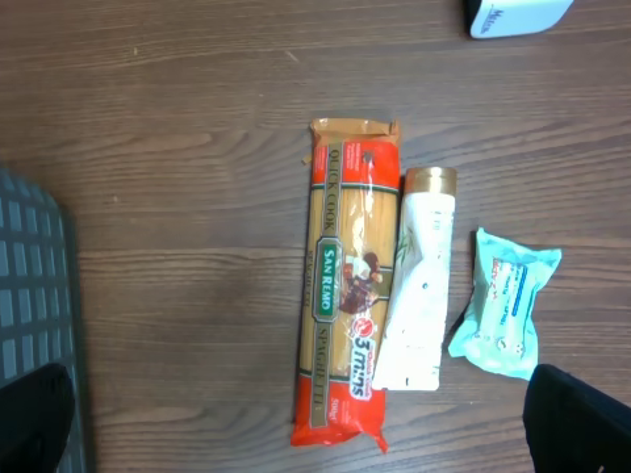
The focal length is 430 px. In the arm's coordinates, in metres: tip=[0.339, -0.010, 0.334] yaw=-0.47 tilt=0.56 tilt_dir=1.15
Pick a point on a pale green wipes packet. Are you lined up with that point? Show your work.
Pale green wipes packet: at (496, 340)
Going straight down, the gripper lands at: (301, 305)
Error right in the image: about 0.182 m
Error up in the image: about -0.030 m
Image right, in the arm's axes = (cos(yaw), sin(yaw)) = (cos(-0.47), sin(-0.47)) = (0.892, -0.453)
Image up, in the arm's axes = (-sin(yaw), cos(yaw)) = (0.453, 0.892)
Move = error right * image right + error up * image up = 0.182 * (0.892, -0.453) + (-0.030) * (0.453, 0.892) = (0.149, -0.109) m
Goal = tip + move = (0.339, -0.010) + (0.149, -0.109) = (0.488, -0.119) m
Length of the move = sqrt(0.149^2 + (-0.109)^2) = 0.185 m
Lined up (within 0.02 m)? 0.185 >= 0.02, so no
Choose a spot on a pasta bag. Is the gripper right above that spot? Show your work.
Pasta bag: at (350, 255)
Going straight down, the gripper lands at: (301, 305)
Error right in the image: about 0.046 m
Error up in the image: about 0.048 m
Image right, in the arm's axes = (cos(yaw), sin(yaw)) = (cos(-0.47), sin(-0.47)) = (0.892, -0.453)
Image up, in the arm's axes = (-sin(yaw), cos(yaw)) = (0.453, 0.892)
Move = error right * image right + error up * image up = 0.046 * (0.892, -0.453) + 0.048 * (0.453, 0.892) = (0.063, 0.022) m
Goal = tip + move = (0.339, -0.010) + (0.063, 0.022) = (0.402, 0.012) m
Length of the move = sqrt(0.063^2 + 0.022^2) = 0.067 m
Lined up (within 0.02 m)? 0.067 >= 0.02, so no
